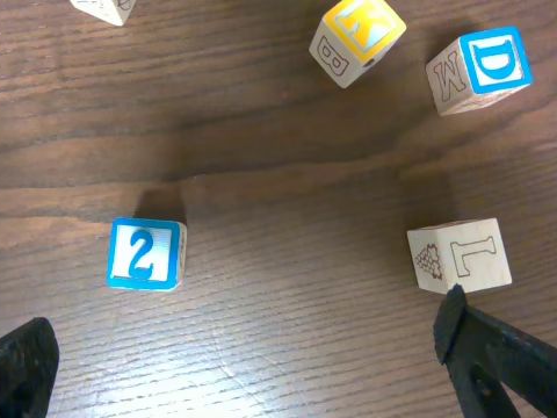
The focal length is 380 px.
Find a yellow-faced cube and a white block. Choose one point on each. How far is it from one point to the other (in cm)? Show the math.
Yellow-faced cube: at (362, 27), depth ≈ 17.8 cm
White block: at (457, 250), depth ≈ 16.9 cm
Gap across the image ≈ 11.2 cm
Depth gap = 17.8 - 16.9 = 0.9 cm
Total distance = sqrt(gap across the image^2 + depth gap^2) = sqrt(11.2^2 + 0.9^2) = 11.2 cm
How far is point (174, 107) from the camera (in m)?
0.201
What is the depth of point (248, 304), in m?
0.192
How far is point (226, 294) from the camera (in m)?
0.192
